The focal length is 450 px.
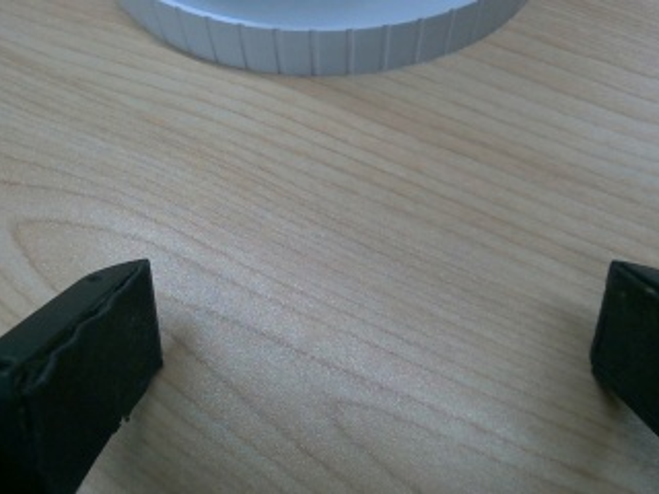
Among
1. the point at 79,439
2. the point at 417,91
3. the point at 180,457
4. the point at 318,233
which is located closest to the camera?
the point at 79,439

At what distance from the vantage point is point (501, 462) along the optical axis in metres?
0.085

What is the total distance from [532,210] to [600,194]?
19 millimetres

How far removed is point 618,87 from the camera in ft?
0.421

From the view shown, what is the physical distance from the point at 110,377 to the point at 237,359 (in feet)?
0.100

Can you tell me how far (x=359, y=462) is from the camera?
0.281 feet

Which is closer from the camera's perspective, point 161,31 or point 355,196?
point 355,196

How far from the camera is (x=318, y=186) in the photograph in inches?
4.51

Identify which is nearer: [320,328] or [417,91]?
[320,328]

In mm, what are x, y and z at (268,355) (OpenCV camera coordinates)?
(-13, 23, 95)

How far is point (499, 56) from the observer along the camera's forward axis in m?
0.134

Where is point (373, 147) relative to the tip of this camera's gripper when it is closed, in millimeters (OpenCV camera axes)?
(2, -35, 8)

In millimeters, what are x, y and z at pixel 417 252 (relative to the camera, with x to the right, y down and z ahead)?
(21, 1, 106)

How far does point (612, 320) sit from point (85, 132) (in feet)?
0.440

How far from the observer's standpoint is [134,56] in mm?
137

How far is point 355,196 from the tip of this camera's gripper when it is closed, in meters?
0.022

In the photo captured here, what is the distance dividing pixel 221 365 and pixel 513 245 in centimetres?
7.2

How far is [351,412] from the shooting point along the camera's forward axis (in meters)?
0.090

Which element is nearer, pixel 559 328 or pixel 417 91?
pixel 559 328

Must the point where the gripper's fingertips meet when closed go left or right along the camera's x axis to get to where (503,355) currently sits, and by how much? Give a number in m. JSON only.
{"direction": "right", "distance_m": 0.027}

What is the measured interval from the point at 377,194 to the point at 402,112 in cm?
2.9

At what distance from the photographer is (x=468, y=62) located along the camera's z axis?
0.133 m

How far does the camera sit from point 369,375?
0.305ft

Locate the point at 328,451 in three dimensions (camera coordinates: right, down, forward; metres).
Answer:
(0.000, 0.040, 0.087)

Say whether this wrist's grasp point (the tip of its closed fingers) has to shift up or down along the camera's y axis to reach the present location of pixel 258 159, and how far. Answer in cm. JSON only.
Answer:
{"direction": "up", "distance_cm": 3.2}

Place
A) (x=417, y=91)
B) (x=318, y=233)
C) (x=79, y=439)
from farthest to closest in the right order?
(x=417, y=91)
(x=318, y=233)
(x=79, y=439)

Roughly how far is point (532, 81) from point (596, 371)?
84 mm
